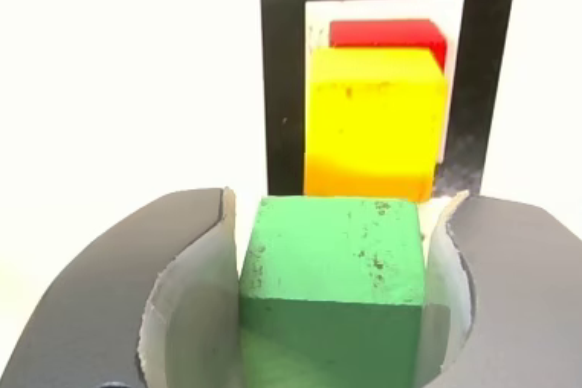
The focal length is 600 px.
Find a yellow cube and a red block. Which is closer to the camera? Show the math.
Yellow cube: pixel (375, 124), depth: about 17.7 cm
Red block: pixel (397, 32), depth: about 21.8 cm
Compare the depths: 17.7 < 21.8
Closer to the camera: yellow cube
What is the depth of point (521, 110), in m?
0.251
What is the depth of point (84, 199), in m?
0.301
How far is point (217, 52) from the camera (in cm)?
25.5
